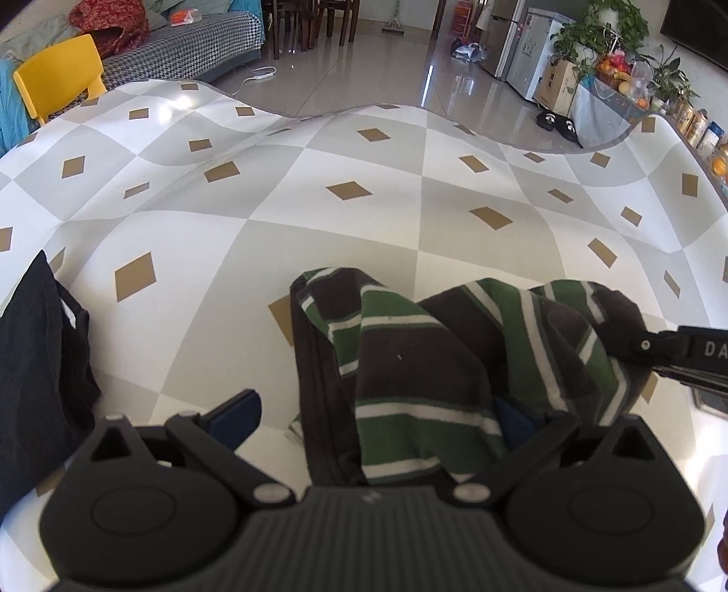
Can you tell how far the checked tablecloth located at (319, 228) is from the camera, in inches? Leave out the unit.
12.7
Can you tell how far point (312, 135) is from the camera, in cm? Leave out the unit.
47.0
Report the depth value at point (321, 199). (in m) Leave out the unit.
0.361
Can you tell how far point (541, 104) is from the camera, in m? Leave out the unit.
1.681
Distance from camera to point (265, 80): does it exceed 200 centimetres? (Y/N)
N
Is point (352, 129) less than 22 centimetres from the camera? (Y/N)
N
